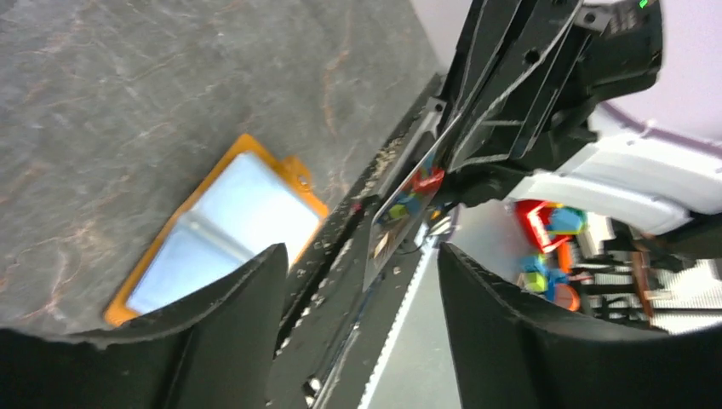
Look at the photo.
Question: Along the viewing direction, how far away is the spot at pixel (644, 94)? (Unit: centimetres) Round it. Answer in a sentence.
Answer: The camera sees the spot at pixel (644, 94) at a depth of 57 cm.

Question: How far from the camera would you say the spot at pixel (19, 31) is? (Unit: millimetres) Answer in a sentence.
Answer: From the viewpoint of this photo, the spot at pixel (19, 31) is 212 mm away.

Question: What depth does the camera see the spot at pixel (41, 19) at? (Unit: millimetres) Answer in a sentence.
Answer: From the lens, the spot at pixel (41, 19) is about 221 mm away.

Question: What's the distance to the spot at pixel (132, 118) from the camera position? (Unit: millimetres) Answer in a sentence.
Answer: Seen from the camera, the spot at pixel (132, 118) lies at a depth of 250 mm.

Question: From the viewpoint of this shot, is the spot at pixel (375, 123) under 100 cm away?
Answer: yes

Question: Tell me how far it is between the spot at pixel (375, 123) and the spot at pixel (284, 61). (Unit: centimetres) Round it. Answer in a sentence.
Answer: The distance separating the spot at pixel (375, 123) and the spot at pixel (284, 61) is roughly 14 cm.

